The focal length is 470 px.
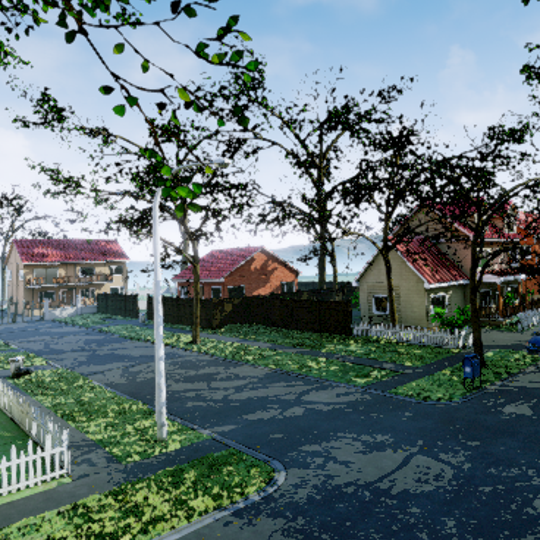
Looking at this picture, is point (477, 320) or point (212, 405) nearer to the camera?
point (212, 405)

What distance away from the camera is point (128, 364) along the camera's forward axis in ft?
92.5

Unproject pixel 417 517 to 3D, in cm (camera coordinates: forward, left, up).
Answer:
(982, -314, -514)

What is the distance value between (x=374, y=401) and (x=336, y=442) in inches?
163

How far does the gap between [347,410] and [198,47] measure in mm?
14348

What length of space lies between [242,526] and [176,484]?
2.66 metres

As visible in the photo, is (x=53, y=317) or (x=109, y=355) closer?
(x=109, y=355)

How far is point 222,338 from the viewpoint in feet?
115

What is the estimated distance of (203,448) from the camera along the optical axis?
14669 millimetres

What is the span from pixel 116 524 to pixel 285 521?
354 cm

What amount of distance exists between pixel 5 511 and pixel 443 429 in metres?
11.7

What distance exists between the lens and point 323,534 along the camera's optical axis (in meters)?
9.60

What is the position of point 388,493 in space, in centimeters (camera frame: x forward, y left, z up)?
(1090, -279, -514)

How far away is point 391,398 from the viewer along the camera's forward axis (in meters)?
18.0

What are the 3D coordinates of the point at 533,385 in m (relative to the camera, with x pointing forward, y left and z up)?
(18.17, -10.76, -4.68)

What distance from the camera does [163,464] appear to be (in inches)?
540

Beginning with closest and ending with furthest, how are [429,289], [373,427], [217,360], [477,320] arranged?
[373,427]
[477,320]
[217,360]
[429,289]

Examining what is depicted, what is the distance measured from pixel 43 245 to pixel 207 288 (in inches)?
1188

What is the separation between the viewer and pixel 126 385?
23.4m

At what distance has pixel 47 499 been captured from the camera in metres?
12.2

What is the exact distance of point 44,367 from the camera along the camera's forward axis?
94.8 ft

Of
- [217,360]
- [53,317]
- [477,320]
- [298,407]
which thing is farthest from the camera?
[53,317]

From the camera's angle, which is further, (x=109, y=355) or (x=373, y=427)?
(x=109, y=355)
